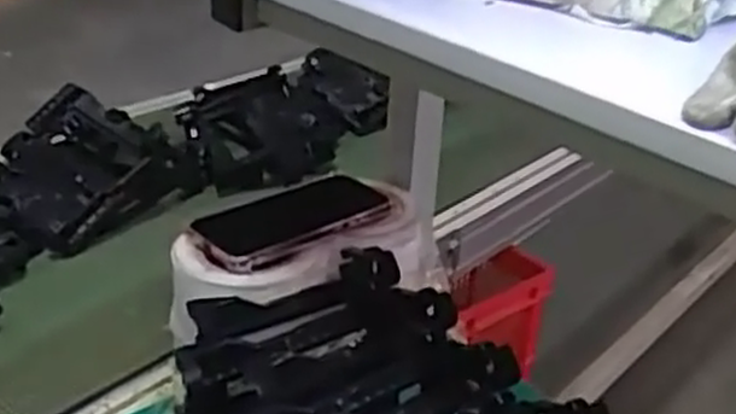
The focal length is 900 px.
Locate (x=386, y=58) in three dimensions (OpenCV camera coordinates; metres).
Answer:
(0.011, -0.089, 0.538)

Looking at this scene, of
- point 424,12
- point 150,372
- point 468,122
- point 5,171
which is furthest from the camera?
point 468,122

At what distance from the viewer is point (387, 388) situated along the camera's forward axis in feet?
2.02

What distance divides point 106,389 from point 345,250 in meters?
0.26

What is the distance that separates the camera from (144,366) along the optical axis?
0.85m

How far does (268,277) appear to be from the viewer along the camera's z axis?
0.70m

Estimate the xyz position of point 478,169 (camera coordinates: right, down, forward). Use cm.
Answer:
(15.6, -5.3, 126.8)

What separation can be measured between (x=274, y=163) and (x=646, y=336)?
102.0 cm

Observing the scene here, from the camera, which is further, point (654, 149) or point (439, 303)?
point (439, 303)

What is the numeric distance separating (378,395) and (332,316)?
99 mm

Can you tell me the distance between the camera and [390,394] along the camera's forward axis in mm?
613

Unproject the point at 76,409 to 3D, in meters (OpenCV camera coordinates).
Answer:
(-0.247, 0.172, 0.823)

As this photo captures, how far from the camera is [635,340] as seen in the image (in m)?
1.86

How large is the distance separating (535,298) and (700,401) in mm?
912

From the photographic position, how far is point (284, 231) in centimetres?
73.3

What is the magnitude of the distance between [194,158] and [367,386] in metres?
0.59

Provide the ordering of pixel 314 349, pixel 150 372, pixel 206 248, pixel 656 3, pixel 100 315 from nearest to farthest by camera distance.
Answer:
pixel 656 3 < pixel 314 349 < pixel 206 248 < pixel 150 372 < pixel 100 315

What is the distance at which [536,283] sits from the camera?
1.61 meters

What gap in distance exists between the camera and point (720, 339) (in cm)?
231.0

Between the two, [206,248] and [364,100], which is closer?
[206,248]

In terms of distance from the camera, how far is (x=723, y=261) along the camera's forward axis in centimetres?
209.5

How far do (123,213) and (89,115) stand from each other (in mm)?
133

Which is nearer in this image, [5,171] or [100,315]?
[100,315]
